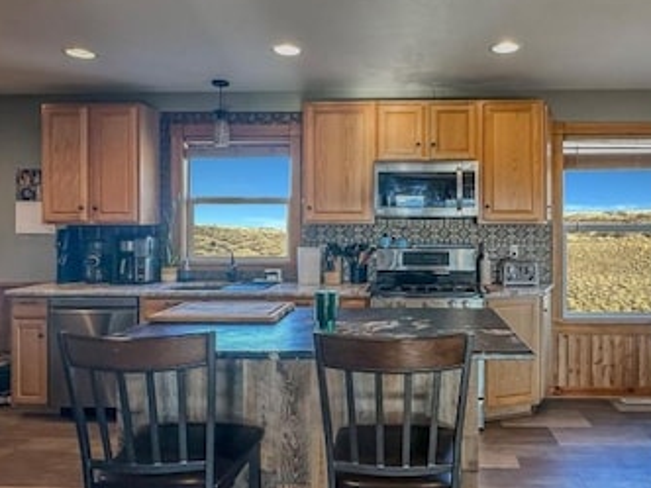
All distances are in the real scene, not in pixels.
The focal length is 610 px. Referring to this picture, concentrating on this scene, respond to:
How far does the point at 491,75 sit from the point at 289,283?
2.21 metres

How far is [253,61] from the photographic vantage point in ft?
13.4

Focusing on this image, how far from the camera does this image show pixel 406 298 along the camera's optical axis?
13.7ft

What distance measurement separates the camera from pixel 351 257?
16.0 ft

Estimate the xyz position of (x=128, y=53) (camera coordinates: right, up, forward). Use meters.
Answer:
(-1.24, 1.21, 3.95)

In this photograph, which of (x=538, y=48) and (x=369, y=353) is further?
(x=538, y=48)

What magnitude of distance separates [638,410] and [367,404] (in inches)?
120

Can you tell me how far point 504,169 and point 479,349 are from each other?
282 cm

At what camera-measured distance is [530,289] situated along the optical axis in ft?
14.4

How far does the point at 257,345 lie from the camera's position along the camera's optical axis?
215cm

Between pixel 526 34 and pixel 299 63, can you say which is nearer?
pixel 526 34

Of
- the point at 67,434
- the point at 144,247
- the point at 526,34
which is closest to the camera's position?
the point at 526,34

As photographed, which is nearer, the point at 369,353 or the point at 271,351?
the point at 369,353

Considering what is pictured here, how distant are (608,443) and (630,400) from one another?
1099 millimetres

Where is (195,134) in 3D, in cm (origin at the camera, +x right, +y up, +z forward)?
(-106, 90, 508)

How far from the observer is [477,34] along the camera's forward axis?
11.2 ft

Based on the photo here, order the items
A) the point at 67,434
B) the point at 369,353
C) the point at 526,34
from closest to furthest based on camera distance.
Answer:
the point at 369,353 < the point at 526,34 < the point at 67,434

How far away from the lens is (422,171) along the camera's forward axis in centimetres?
453

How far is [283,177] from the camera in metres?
5.05

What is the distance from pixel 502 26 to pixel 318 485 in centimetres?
254

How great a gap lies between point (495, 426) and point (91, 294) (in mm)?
2995

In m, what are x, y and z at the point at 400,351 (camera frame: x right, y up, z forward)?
(0.21, -0.29, 1.63)

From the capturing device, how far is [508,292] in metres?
4.26
